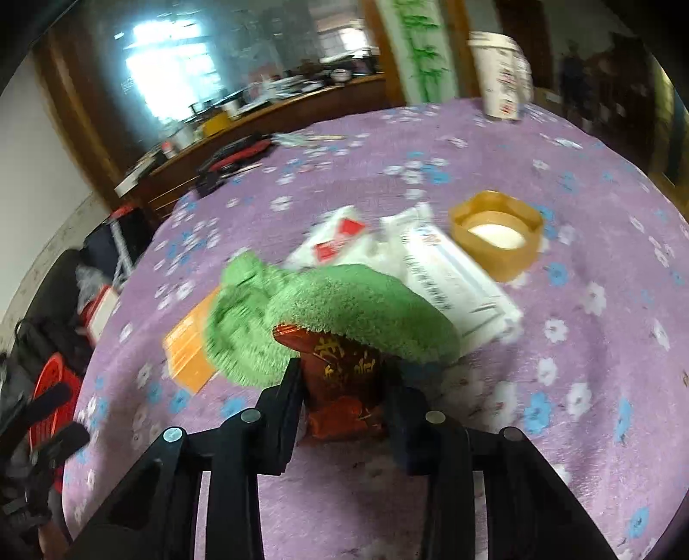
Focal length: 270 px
<question>I want to know how far the spot at 464,286 is from the camera. A rough figure will do. Reply in plain English.</question>
<answer>It's about 6 inches away.</answer>
<question>Which is farther from the spot the photo was taken from, the spot at 452,219 or the spot at 536,291? Reply in plain English.</question>
<answer>My answer is the spot at 452,219.</answer>
<question>What is the depth value of the spot at 305,259? A rough figure will do. Reply in plain English.</question>
<answer>About 9 inches from the camera.</answer>
<question>What's the camera depth reading for the spot at 144,380? A rough figure will do. Reply in plain English.</question>
<answer>Estimated at 8 inches.</answer>
<question>distance from camera to the spot at 294,206? A rough figure will do. Reply in plain English.</question>
<answer>The camera is 12 inches from the spot at 294,206.</answer>
<question>depth from camera for the spot at 513,175
A rough figure will do. Reply in plain English.</question>
<answer>About 9 inches.</answer>
